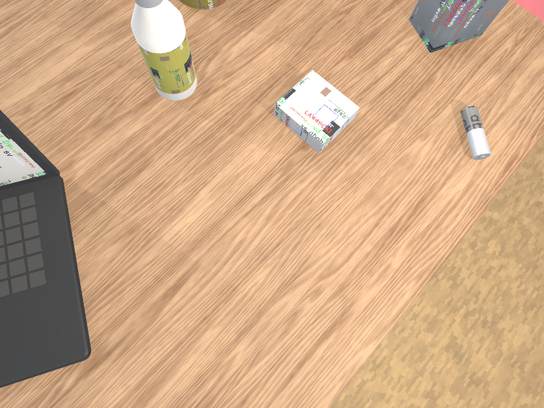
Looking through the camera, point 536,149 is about 1380 mm away.
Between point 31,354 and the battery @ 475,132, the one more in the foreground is point 31,354.
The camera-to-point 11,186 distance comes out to 434 mm.
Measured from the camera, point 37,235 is 419 mm away.
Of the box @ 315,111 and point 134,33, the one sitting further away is the box @ 315,111.
